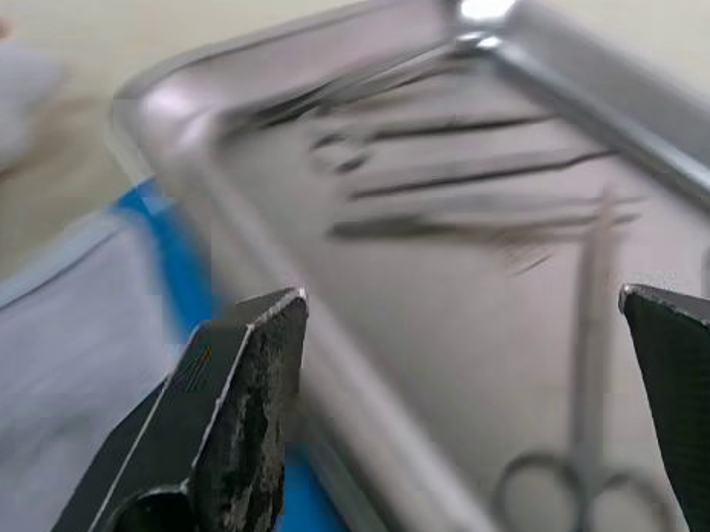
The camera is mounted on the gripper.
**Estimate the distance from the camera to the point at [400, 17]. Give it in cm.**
Maybe 27.6 centimeters.

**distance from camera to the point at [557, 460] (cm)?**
It's 15.6 centimeters away.

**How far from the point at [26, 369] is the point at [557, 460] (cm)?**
14.5 centimeters

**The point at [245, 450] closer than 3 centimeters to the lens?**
No

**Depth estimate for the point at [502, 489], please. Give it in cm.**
That's 15.0 centimeters.

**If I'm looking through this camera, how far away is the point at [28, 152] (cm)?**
It's about 24.4 centimeters away.

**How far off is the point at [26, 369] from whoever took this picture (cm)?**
Depth: 17.2 centimeters.

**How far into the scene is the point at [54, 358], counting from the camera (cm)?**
I'd say 17.3 centimeters.

